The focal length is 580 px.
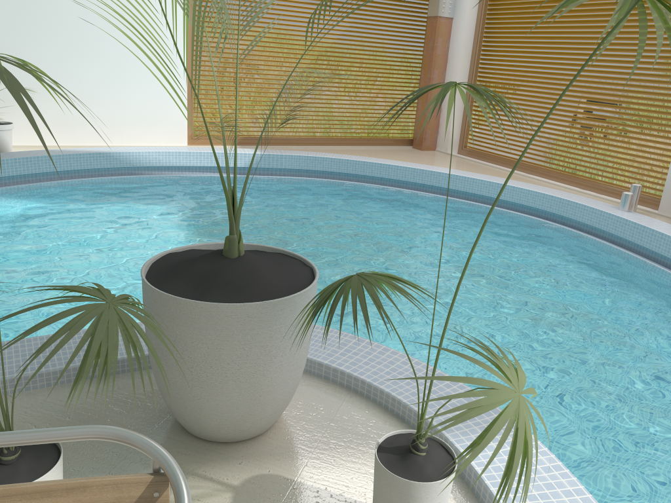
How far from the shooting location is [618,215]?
20.2 ft

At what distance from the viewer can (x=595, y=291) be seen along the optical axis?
4879 mm

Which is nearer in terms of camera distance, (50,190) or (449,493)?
(449,493)

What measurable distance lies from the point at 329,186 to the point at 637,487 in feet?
19.6

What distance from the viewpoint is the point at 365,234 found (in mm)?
5962

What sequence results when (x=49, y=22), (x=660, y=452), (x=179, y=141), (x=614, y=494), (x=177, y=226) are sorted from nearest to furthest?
(x=614, y=494), (x=660, y=452), (x=177, y=226), (x=49, y=22), (x=179, y=141)

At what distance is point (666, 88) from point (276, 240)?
5074 millimetres

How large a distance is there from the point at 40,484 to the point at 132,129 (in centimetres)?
786

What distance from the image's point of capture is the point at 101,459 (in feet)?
6.88

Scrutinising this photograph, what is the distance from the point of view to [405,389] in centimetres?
255

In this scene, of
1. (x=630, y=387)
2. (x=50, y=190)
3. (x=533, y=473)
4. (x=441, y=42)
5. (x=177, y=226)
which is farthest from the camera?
(x=441, y=42)

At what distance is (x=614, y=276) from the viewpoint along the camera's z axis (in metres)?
5.27

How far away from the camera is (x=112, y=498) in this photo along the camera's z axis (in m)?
1.07

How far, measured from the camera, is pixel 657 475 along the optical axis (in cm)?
265

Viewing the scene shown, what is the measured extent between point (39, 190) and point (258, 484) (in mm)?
5773

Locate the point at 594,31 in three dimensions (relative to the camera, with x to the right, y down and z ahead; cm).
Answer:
(345, -293, 774)

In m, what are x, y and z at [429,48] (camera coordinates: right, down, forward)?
(1.58, -3.40, 9.74)

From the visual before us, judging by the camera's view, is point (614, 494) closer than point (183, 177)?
Yes

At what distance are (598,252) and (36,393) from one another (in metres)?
5.33

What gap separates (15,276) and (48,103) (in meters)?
4.26

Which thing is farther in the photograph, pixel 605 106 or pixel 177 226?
pixel 605 106

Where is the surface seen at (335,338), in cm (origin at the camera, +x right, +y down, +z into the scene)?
(0, 45, 296)

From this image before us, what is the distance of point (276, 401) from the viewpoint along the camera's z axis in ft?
7.11
